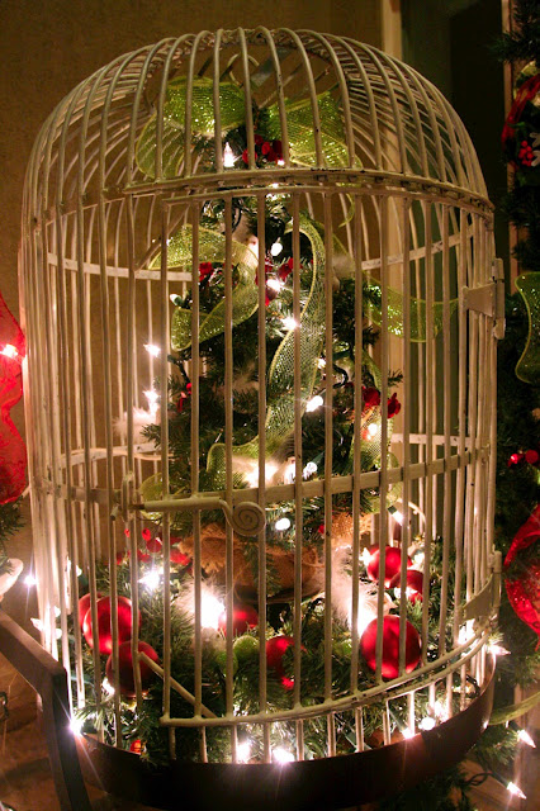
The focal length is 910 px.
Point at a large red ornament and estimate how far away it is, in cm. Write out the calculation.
Position in the image: (391, 646)
Edges: (364, 631), (417, 663)
Size in pixels = sqrt((417 - 364)^2 + (663 - 631)^2) = 62 px
Actual size: about 6.3 cm
Depth = focal length * actual size / size in pixels = 910 * 6.3 / 62 = 92.5 cm
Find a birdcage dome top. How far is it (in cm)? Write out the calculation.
Position in the image: (242, 91)
Edges: (45, 126), (459, 118)
Size in pixels = sqrt((459 - 45)^2 + (126 - 118)^2) = 414 px
Actual size: about 44.0 cm
Depth = focal length * actual size / size in pixels = 910 * 44.0 / 414 = 96.7 cm
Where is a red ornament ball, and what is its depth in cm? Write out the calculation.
Position in the image: (107, 624)
Edges: (90, 646), (131, 601)
Size in pixels = sqrt((131 - 90)^2 + (646 - 601)^2) = 61 px
Actual size: about 6.5 cm
Depth = focal length * actual size / size in pixels = 910 * 6.5 / 61 = 97.0 cm
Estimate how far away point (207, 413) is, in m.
1.029
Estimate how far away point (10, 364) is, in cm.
109.2
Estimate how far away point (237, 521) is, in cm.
84.1
